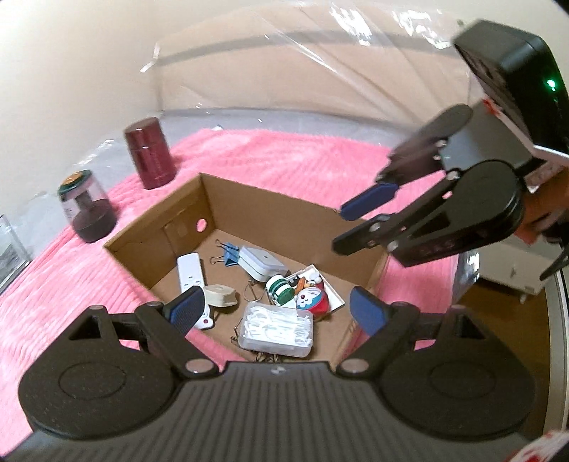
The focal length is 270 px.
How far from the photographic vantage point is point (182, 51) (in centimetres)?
113.1

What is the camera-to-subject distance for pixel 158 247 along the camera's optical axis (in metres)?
0.401

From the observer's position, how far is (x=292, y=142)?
77.5 centimetres

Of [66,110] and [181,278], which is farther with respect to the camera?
[66,110]

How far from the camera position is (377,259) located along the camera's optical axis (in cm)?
32.7

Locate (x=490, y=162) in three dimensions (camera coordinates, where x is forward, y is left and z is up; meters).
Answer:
(0.107, -0.116, 0.034)

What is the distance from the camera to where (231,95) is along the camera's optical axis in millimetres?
1141

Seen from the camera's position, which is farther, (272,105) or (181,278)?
(272,105)

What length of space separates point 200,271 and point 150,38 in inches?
59.24

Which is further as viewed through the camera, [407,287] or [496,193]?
[407,287]

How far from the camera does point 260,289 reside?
396 mm

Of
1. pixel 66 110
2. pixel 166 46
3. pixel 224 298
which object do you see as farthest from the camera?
pixel 166 46

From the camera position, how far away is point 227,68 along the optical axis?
3.513ft

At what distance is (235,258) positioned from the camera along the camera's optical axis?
444mm

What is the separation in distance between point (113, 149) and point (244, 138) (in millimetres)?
707

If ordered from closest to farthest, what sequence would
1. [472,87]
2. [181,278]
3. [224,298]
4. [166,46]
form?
[224,298]
[181,278]
[472,87]
[166,46]

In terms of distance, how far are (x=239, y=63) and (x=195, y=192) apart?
89.8cm

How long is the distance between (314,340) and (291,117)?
2.866ft

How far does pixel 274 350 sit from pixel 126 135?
0.643 meters

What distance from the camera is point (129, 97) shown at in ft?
3.901

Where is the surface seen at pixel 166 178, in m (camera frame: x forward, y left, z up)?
(0.693, 0.312, 0.132)

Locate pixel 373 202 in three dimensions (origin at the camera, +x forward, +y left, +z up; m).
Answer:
(0.204, -0.077, 0.019)

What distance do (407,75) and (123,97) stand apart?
1.377 meters
